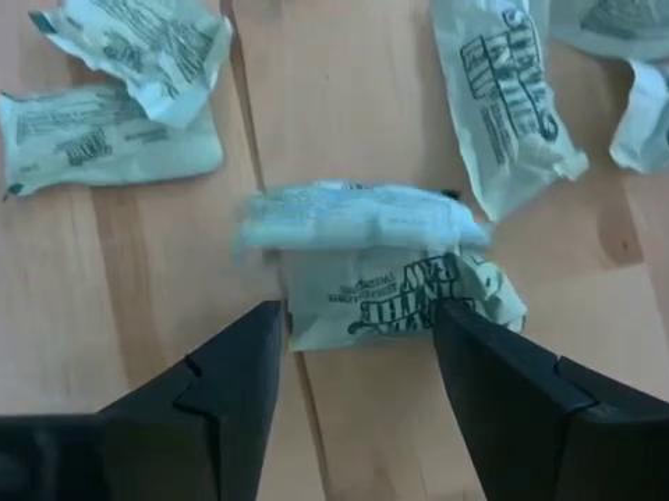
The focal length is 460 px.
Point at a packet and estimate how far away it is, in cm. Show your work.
Location: (519, 153)
Edges: (452, 115), (544, 79)
Size in pixels = √((544 − 452)² + (115 − 79)²) = 99 px
Real size ≈ 2.2 cm
Distance from the camera = focal length × real size ÷ size in pixels = 460 × 2.2 ÷ 99 = 10.2 cm
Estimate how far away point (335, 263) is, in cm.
10.4
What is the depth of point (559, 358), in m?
0.075
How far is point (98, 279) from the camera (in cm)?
11.7
